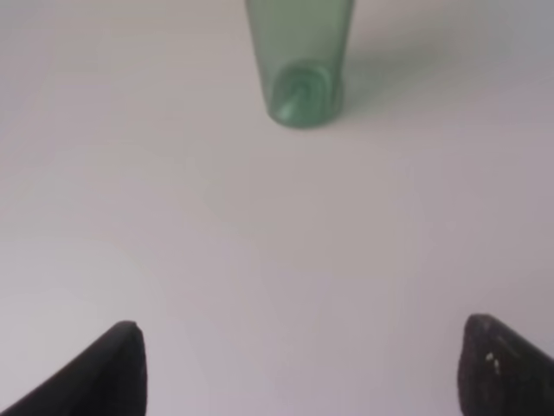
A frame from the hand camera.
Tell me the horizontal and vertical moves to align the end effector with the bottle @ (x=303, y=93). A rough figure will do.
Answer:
13 millimeters to the right and 9 millimeters up
